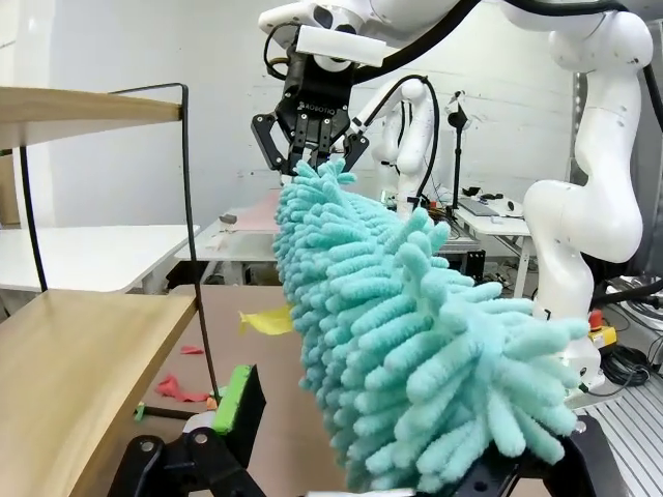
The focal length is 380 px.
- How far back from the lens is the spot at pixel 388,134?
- 236.1 cm
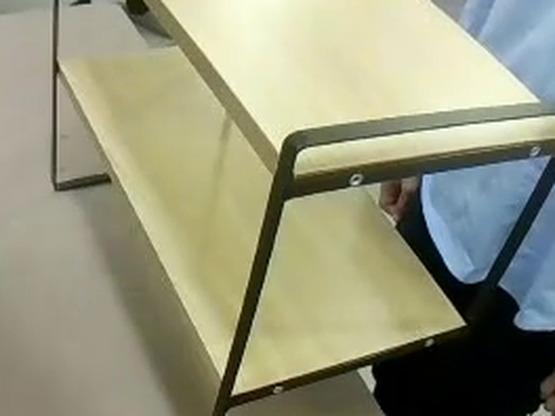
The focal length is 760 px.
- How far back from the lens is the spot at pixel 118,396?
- 62.9 cm
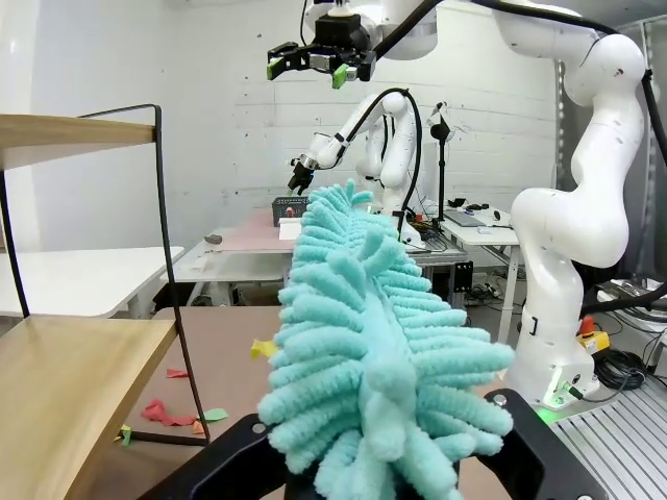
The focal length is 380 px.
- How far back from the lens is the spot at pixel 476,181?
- 331.4 cm
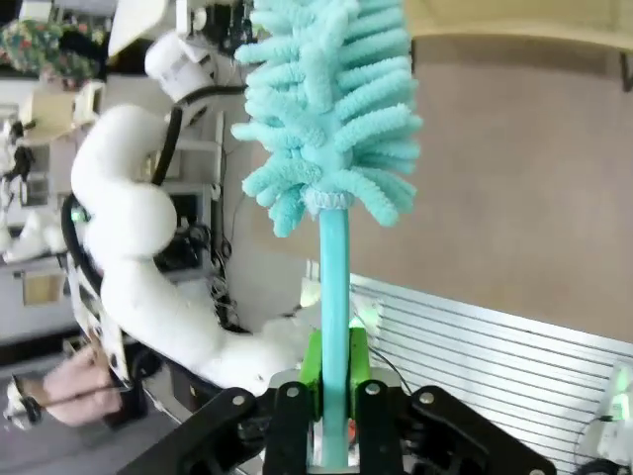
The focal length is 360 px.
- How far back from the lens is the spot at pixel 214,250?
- 234.3 cm
